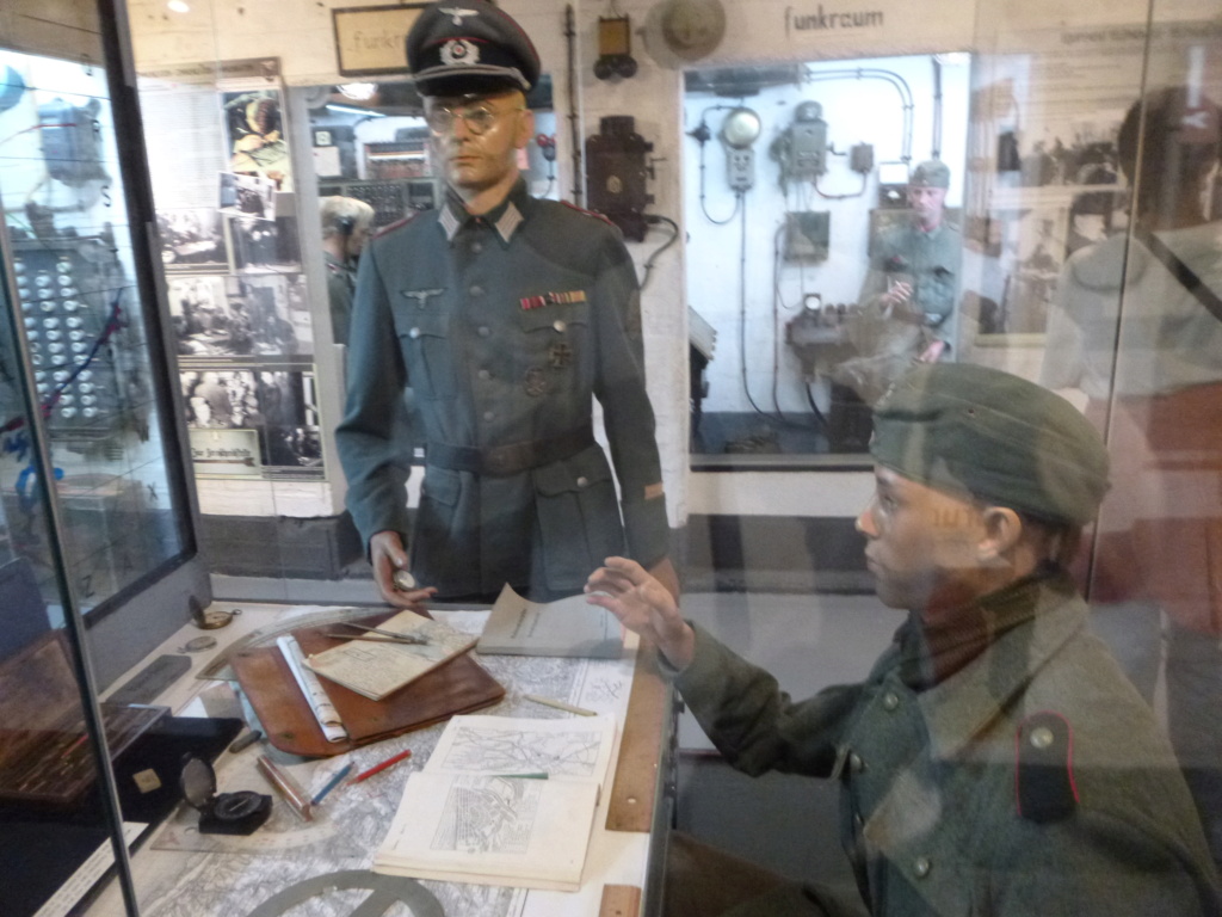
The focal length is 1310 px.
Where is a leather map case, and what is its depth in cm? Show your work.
Pixel: (352, 706)
Opposite edges: (247, 696), (504, 696)
Apparent size = 504 - 247 = 257 px
Actual size ~ 32.9 cm
Distance = focal length * actual size / apparent size = 1310 * 32.9 / 257 = 167.7 cm
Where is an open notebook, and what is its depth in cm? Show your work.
Pixel: (504, 802)
Opposite edges: (374, 863), (613, 742)
Apparent size = sqrt((613 - 374)**2 + (863 - 742)**2) = 268 px
Actual size ~ 30.9 cm
Distance = focal length * actual size / apparent size = 1310 * 30.9 / 268 = 151.0 cm
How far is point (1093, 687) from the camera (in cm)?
137.8
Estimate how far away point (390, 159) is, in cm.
191.7
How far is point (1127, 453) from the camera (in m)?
1.621
